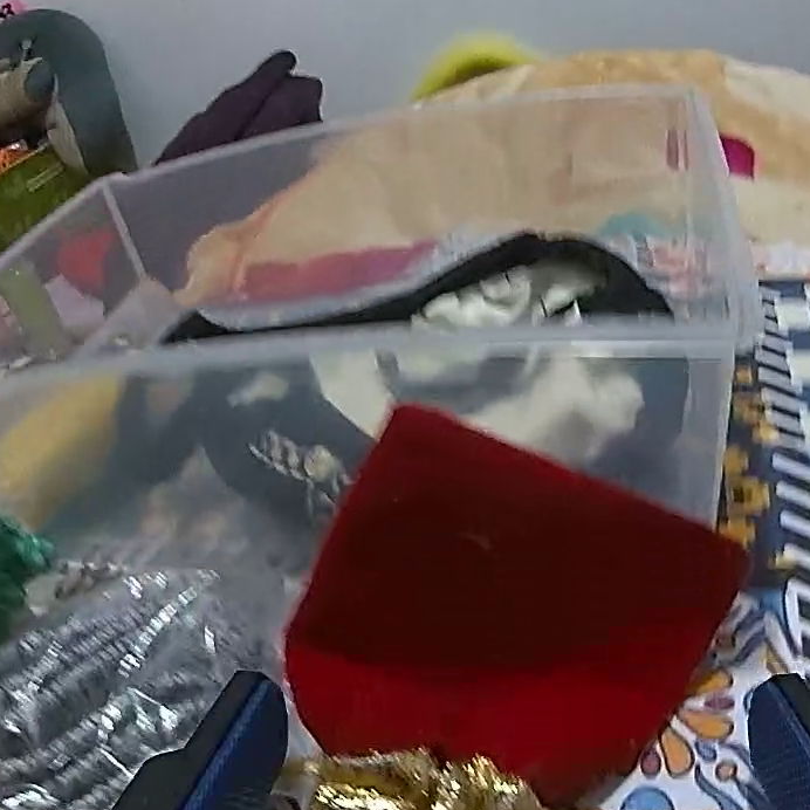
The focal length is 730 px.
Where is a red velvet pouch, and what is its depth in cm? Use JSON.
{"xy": [505, 606], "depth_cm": 12.4}
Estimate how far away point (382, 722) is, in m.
0.118
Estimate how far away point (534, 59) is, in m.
1.318
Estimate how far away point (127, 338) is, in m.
0.285
